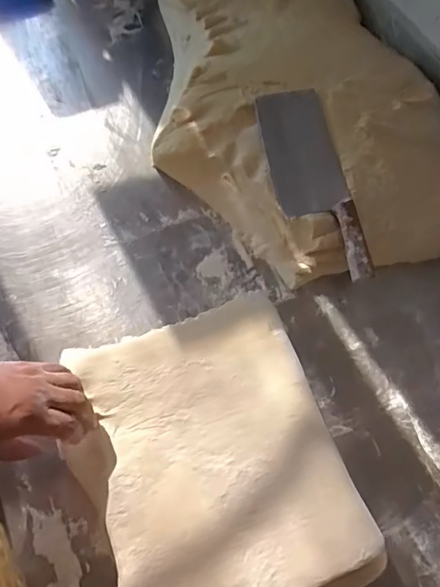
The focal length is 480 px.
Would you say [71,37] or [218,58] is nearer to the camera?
[218,58]

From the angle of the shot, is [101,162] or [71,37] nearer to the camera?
[101,162]

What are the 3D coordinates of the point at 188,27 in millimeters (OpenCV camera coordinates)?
(-59, -495, 872)

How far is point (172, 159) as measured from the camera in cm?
72.7

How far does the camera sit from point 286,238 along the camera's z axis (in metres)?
0.676

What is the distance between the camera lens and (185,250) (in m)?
0.693

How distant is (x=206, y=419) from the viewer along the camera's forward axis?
0.553 meters

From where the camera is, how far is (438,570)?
529mm

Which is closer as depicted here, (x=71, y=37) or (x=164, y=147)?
(x=164, y=147)

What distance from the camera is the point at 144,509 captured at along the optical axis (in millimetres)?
504

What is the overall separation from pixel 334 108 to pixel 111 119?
0.371 m

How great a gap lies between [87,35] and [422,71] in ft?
2.002

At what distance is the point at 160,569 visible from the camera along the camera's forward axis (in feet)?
1.576

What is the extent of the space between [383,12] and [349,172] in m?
0.361

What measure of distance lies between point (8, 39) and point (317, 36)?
590mm

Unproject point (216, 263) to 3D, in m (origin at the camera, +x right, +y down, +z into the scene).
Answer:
(-0.005, -0.043, 0.686)

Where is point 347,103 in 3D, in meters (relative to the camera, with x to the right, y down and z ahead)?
(0.201, -0.299, 0.741)

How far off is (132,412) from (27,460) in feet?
0.460

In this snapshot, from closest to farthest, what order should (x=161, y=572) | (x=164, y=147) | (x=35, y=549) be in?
(x=161, y=572) → (x=35, y=549) → (x=164, y=147)

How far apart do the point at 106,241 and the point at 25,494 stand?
0.340m

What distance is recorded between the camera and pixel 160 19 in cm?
93.4

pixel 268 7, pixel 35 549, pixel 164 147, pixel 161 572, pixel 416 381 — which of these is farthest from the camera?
pixel 268 7

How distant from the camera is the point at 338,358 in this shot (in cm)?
63.2
